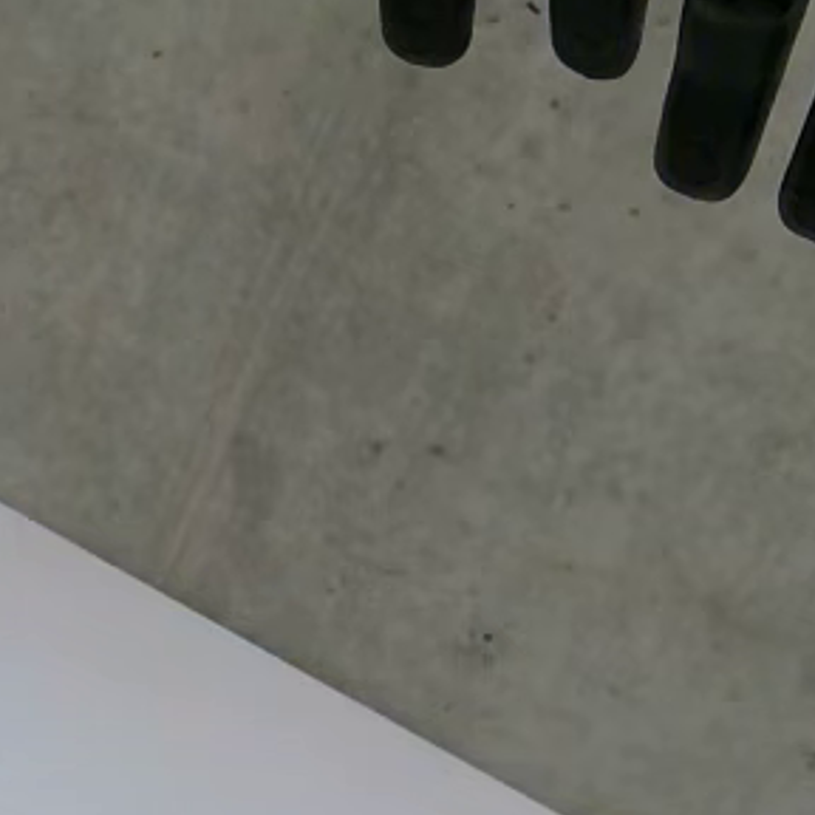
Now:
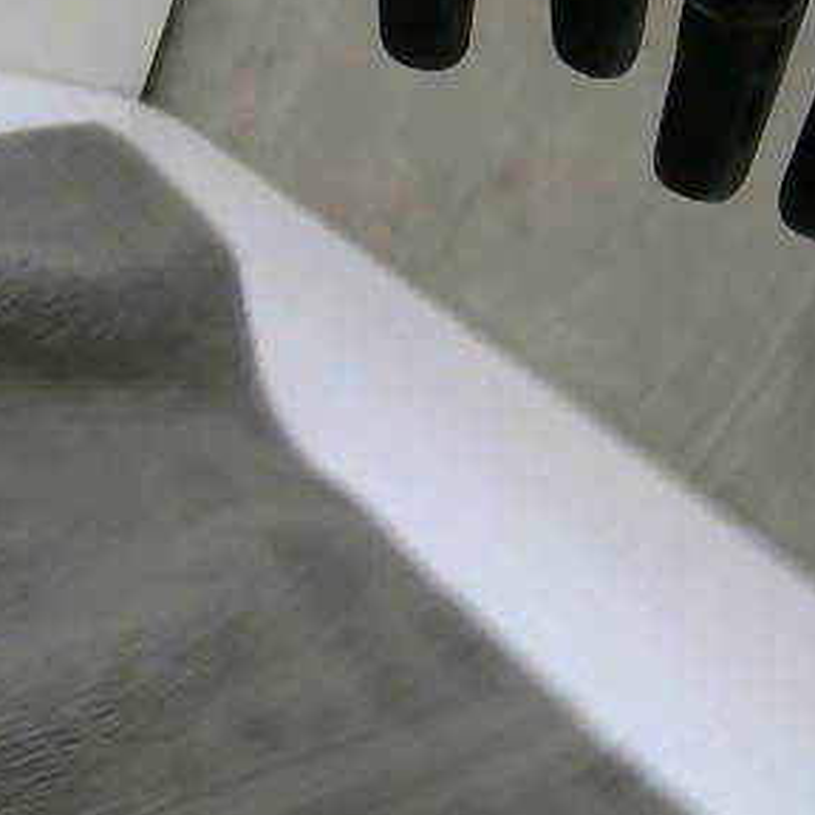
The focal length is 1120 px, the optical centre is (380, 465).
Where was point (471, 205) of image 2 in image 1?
out of view
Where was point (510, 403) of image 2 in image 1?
out of view
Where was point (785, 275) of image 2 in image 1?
[213, 396]
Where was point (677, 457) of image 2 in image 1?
[147, 565]
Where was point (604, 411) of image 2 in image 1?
[76, 532]
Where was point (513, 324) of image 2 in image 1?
out of view
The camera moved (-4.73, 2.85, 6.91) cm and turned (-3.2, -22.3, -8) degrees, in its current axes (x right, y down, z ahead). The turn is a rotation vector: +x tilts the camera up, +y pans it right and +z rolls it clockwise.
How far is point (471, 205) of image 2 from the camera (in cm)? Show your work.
In image 1: out of view, so can't triangulate
Estimated depth ~ 75.8 cm
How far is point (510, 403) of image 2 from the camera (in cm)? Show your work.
In image 1: out of view, so can't triangulate
Estimated depth ~ 66.1 cm
